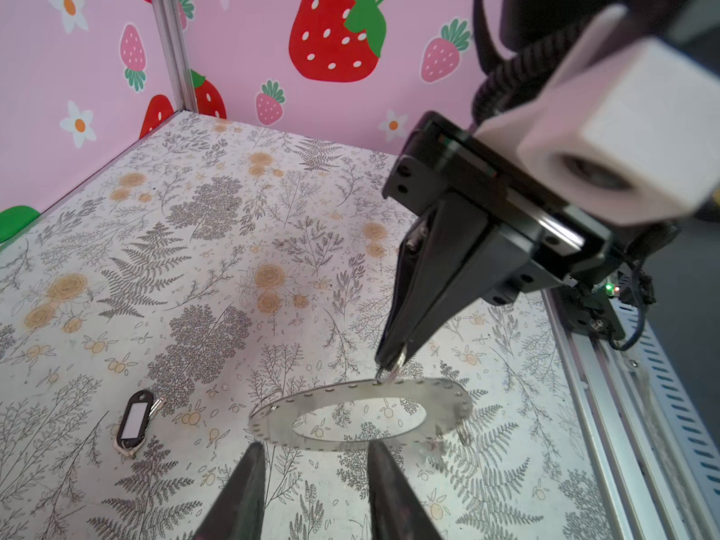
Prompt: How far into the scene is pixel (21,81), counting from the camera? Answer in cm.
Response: 35.3 cm

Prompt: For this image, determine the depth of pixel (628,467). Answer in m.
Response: 0.322 m

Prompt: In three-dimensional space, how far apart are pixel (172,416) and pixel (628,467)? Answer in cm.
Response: 44.0 cm

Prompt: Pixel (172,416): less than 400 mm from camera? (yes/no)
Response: yes

